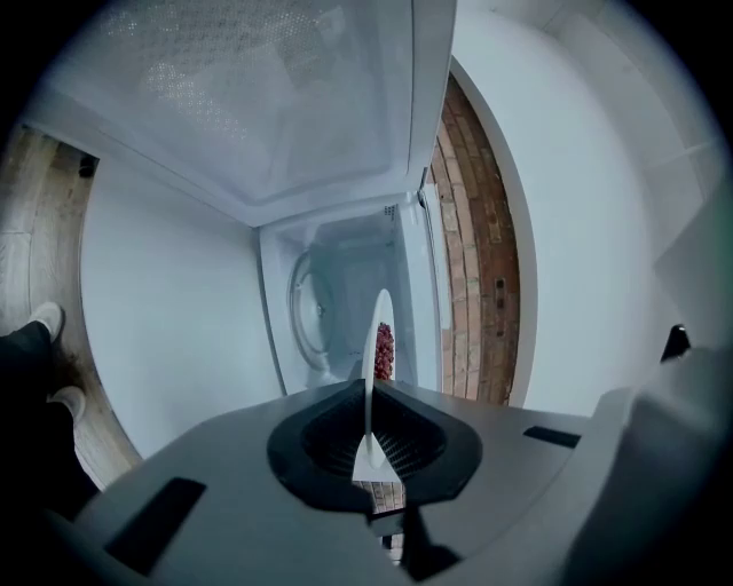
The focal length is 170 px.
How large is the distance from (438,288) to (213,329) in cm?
25.2

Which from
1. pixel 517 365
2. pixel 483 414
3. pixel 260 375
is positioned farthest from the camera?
pixel 517 365

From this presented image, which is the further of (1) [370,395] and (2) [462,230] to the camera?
(2) [462,230]

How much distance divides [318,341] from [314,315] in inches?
2.10

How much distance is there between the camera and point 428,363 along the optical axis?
0.659 feet

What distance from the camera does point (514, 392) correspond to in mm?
518

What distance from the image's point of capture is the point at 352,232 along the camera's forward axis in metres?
0.361

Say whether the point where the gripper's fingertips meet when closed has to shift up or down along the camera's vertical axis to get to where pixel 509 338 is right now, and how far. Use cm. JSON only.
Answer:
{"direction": "down", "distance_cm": 12.6}

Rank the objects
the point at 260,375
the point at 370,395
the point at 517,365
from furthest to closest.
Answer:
the point at 517,365, the point at 260,375, the point at 370,395

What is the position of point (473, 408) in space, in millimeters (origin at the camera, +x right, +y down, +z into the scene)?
(47, 51, 61)

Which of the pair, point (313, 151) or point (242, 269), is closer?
point (313, 151)

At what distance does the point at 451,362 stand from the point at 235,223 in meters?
0.738

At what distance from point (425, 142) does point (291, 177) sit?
12.4 cm

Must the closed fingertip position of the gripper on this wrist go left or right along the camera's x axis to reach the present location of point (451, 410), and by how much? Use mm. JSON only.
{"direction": "right", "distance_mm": 29}

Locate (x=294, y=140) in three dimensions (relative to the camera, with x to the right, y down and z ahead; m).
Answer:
(-0.054, -0.115, 0.098)

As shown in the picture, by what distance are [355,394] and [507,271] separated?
0.715 metres

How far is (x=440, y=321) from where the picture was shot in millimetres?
197

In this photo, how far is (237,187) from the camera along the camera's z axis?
0.131 m

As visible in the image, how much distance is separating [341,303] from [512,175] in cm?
71.1

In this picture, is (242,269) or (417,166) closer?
(417,166)

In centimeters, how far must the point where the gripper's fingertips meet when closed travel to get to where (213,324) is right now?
17.3

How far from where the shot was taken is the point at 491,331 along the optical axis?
57.0cm

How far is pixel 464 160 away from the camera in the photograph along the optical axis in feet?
1.711

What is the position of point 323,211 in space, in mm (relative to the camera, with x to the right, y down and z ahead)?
(-56, -105, 205)

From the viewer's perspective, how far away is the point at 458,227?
55.3cm

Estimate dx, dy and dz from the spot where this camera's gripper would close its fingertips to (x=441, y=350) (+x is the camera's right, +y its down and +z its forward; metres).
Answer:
(0.084, 0.019, 0.090)

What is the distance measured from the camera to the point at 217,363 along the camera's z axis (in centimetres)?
13.7
